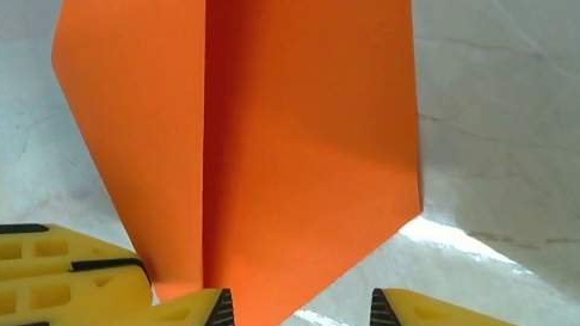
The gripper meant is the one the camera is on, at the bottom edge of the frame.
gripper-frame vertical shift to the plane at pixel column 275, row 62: 4 cm up.
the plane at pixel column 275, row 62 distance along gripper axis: 5 cm.
